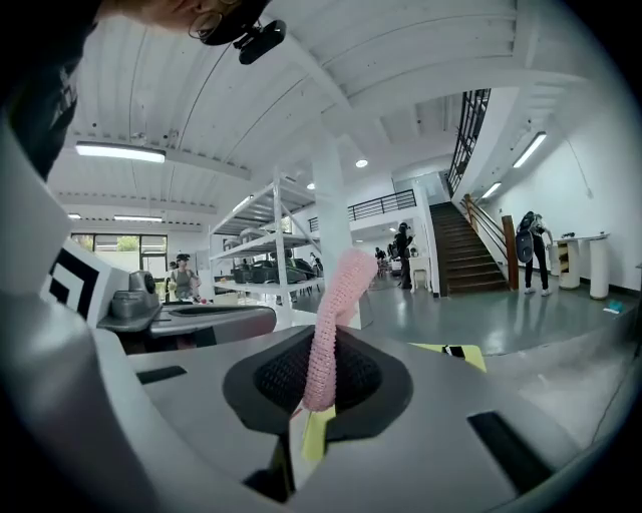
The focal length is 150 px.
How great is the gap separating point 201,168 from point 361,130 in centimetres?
504.9

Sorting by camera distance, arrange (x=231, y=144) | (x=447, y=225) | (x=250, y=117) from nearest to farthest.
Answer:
(x=250, y=117) < (x=231, y=144) < (x=447, y=225)

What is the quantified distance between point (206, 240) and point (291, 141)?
4838 mm

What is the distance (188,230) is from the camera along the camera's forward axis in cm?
417.4

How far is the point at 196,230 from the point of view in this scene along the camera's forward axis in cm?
437.1

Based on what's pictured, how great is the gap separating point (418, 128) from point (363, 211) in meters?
4.384

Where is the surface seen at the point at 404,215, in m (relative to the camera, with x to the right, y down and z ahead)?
(3.414, -1.503, 5.862)

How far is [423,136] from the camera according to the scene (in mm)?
4798

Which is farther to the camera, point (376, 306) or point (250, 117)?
point (376, 306)

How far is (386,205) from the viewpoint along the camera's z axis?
254.75 inches

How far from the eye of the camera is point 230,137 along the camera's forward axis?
1528 millimetres

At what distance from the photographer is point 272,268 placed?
60.16 inches

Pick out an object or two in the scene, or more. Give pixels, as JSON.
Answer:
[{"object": "cloth", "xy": [336, 316]}]

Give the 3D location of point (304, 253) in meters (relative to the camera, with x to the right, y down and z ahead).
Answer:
(-0.845, 0.102, 6.794)

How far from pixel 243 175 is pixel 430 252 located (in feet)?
11.798

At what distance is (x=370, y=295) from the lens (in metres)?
3.309

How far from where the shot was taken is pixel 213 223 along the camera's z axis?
4360mm

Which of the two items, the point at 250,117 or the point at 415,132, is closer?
the point at 250,117
